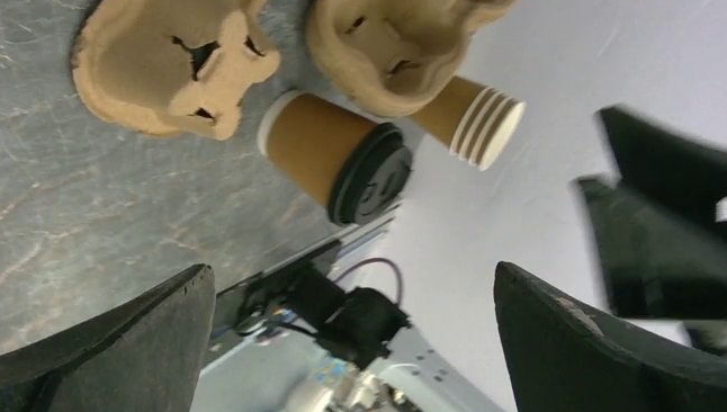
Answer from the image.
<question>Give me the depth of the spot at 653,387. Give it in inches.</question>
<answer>2.7 in</answer>
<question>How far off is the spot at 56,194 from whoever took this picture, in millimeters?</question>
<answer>258 mm</answer>
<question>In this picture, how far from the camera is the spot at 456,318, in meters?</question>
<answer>0.874 m</answer>
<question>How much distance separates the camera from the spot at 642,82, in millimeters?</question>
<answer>656 mm</answer>
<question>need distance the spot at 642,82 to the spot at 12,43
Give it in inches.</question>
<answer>27.6 in</answer>
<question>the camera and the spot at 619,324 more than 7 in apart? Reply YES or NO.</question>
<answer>NO</answer>
